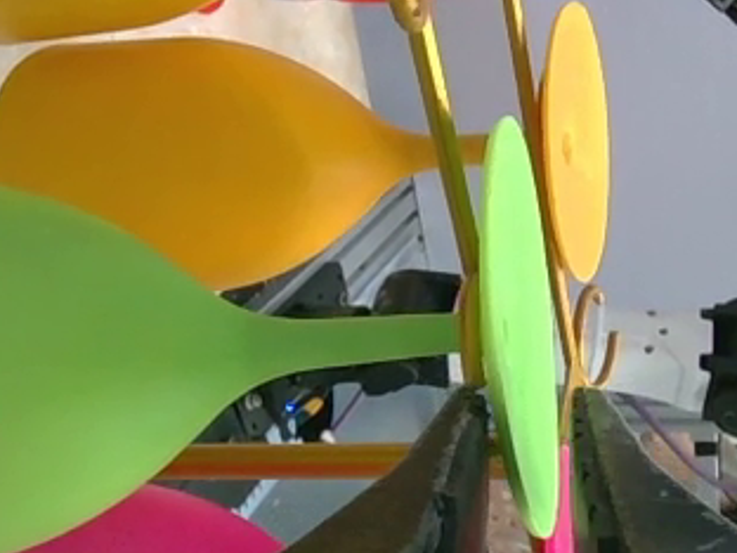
- measured depth of point x=43, y=60: 0.286 metres.
- point x=256, y=358 depth estimate: 0.178 metres.
- depth of point x=109, y=102: 0.271 metres.
- point x=679, y=369 z distance from camera: 0.637 metres.
- farther from camera (point x=475, y=116 vs point x=72, y=192): Point x=475, y=116.
- true distance point x=43, y=60 to point x=475, y=116: 0.727 metres.
